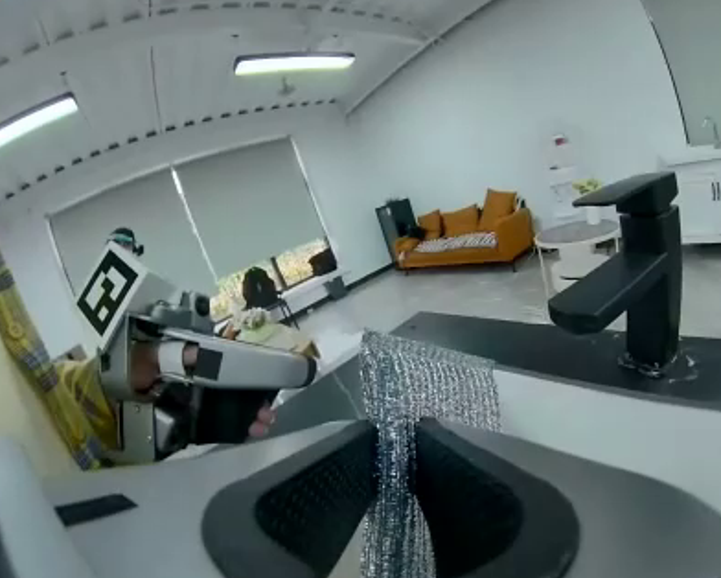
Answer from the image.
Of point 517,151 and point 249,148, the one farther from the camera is point 249,148.
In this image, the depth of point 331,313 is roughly 11.2 feet.
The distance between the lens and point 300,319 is 12.2 feet.
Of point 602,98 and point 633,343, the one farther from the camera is point 602,98.
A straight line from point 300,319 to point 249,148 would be 7.7 feet long.
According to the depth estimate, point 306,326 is 11.0 feet from the camera.
